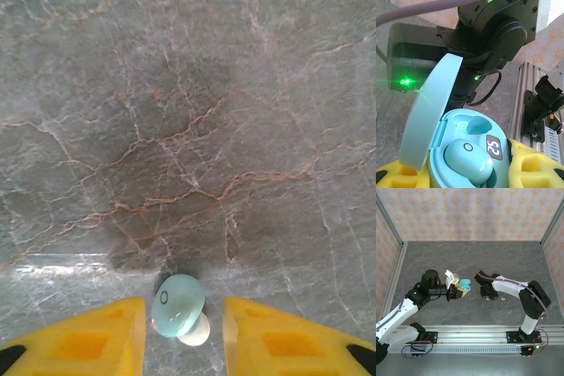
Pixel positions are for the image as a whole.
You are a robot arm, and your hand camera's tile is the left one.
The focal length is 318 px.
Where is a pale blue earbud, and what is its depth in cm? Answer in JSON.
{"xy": [179, 305], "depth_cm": 10.1}
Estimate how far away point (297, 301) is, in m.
0.115
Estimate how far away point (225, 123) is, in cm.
9.7
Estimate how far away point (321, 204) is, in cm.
10.5
